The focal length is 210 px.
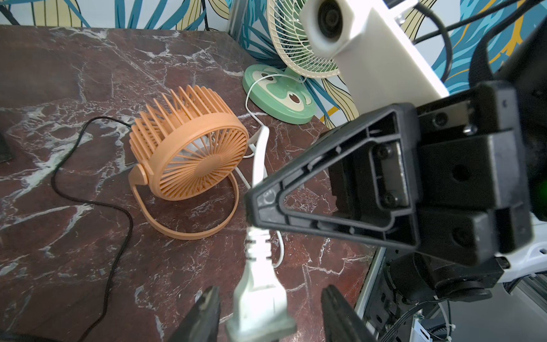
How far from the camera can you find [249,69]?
0.56 metres

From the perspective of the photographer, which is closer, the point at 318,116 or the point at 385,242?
the point at 385,242

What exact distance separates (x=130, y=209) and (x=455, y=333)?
0.55 metres

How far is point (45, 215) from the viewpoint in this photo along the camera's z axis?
0.742 ft

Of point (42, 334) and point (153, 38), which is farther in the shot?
point (153, 38)

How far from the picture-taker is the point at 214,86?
0.50 metres

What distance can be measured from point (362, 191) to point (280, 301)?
6.5cm

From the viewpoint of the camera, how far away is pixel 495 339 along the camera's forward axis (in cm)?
38.7

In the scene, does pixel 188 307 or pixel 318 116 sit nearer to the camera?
pixel 188 307

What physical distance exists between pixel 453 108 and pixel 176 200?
0.28m

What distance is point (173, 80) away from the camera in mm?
447

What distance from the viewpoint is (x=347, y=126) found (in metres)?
0.10

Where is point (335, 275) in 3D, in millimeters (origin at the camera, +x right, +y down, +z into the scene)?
(99, 159, 336)

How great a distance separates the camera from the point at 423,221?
9.7 centimetres

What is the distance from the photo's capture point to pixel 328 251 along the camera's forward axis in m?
0.36

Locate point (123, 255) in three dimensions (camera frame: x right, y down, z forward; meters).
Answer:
(-0.173, 0.091, 0.235)

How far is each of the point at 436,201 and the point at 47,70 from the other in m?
0.53

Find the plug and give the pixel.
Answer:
(260,315)
